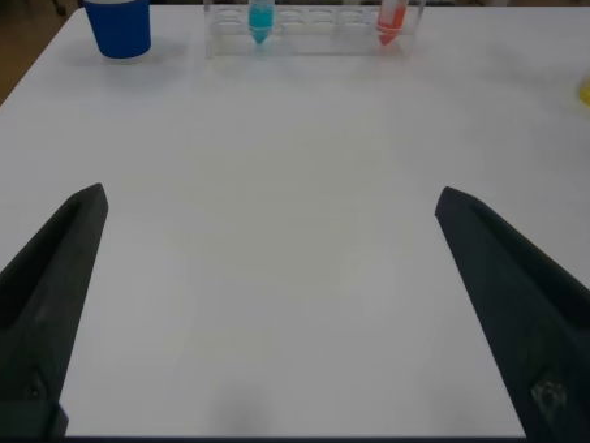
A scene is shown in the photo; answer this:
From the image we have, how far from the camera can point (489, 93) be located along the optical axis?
46.4 cm

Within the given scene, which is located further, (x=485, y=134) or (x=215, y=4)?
(x=215, y=4)

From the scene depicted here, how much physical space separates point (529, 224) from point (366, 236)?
0.124m

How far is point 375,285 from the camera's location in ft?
0.918

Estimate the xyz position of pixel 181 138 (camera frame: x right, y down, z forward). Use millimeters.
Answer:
(-102, -74, 366)

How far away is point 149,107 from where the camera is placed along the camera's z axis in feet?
1.296

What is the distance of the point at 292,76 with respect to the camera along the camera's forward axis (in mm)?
459

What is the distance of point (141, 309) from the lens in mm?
247

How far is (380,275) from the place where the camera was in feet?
0.936

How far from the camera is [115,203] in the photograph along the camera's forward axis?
0.303m

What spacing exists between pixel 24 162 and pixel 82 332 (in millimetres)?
180

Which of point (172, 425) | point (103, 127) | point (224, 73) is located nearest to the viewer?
point (172, 425)

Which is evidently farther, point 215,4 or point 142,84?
point 215,4

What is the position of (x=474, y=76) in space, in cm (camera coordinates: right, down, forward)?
(19.6, -16.1, 49.1)

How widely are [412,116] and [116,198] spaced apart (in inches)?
11.27

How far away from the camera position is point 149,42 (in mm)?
461

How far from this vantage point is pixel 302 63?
0.483 meters

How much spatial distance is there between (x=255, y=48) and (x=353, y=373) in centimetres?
38.6

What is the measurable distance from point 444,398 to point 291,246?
0.126m

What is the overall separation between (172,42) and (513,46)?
0.421m

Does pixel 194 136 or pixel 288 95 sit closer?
pixel 194 136

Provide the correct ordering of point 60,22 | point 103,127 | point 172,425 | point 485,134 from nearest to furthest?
point 172,425, point 103,127, point 485,134, point 60,22

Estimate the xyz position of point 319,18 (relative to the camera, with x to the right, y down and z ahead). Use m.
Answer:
(0.028, -0.233, 0.488)
